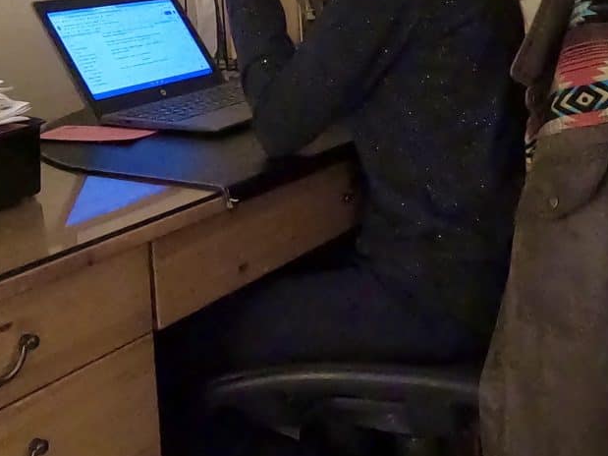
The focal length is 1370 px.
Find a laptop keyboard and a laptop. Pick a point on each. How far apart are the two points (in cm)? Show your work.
Laptop keyboard: pixel (188, 104), depth ≈ 205.2 cm
Laptop: pixel (141, 62), depth ≈ 212.6 cm
Difference across the image ≈ 10.1 cm
Depth difference = 212.6 − 205.2 = 7.4 cm
Distance = √(difference across the image² + depth difference²) = √(10.1² + 7.4²) = 12.5 cm
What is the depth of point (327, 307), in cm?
181.4
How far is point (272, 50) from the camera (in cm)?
185.1
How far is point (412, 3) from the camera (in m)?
1.764
